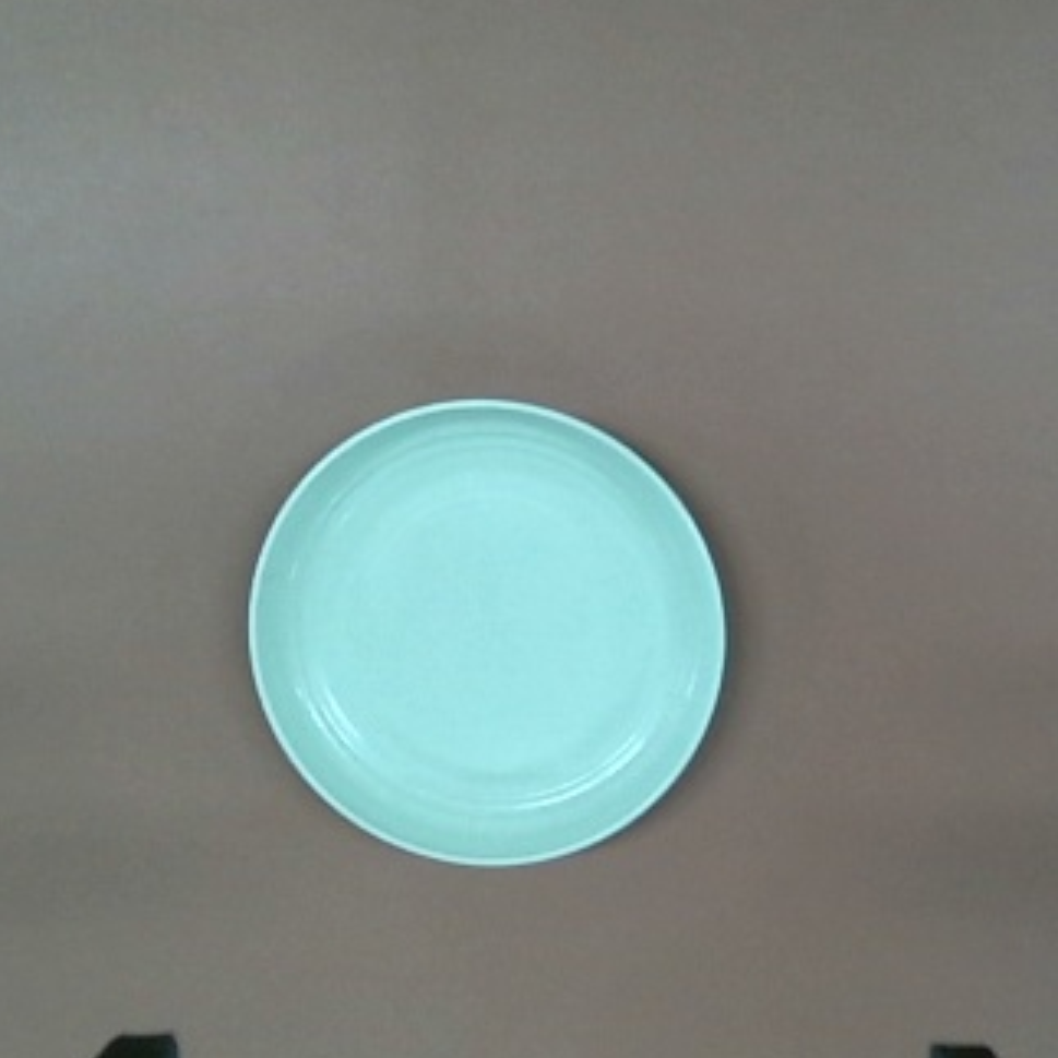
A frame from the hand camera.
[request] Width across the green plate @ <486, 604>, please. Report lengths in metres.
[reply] Somewhere near 0.199 m.
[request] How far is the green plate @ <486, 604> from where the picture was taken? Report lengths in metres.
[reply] Maybe 0.545 m.
